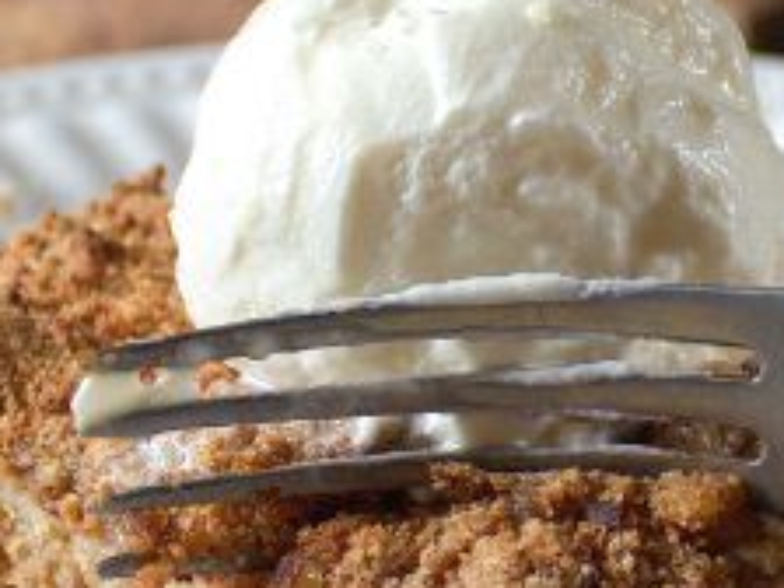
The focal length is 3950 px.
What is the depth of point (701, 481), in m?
0.30
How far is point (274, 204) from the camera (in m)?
0.31
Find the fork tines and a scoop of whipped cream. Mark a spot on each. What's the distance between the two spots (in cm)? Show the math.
Fork tines: pixel (428, 316), depth ≈ 29.3 cm
Scoop of whipped cream: pixel (481, 134), depth ≈ 30.6 cm
Gap in the image plane ≈ 1.4 cm
Depth gap = 30.6 - 29.3 = 1.3 cm
Straight-line distance = √(gap in the image plane² + depth gap²) = √(1.4² + 1.3²) = 1.9 cm
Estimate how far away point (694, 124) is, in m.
0.31
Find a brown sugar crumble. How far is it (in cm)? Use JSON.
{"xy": [463, 582], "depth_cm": 29.4}
